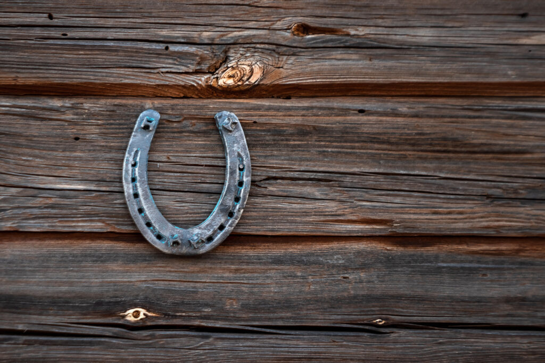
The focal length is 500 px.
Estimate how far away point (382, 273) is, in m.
0.53
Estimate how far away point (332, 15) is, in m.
0.51
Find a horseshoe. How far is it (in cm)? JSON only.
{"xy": [222, 207], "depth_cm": 50.8}
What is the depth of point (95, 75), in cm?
50.7
